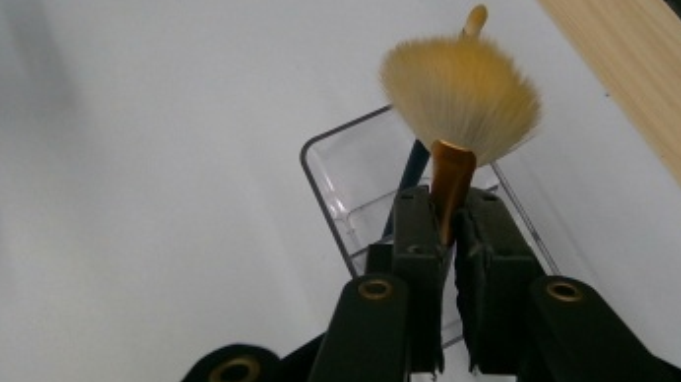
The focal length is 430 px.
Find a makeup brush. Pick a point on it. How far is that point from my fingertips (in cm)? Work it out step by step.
Where the fingertips would meet: pixel (434, 222), depth ≈ 11.2 cm
Makeup brush: pixel (457, 89), depth ≈ 9.7 cm
Forward = object depth - fingertip depth = 9.7 - 11.2 = -1.5 cm
Right of the fingertips ≈ 0.4 cm
Down from the fingertips ≈ -3.1 cm
Total distance = √(forward² + right² + down²) = √((-1.5)² + 0.4² + (-3.1)²) = 3.5 cm
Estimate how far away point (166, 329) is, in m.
0.231
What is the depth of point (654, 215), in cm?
25.2
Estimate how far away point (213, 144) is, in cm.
26.2
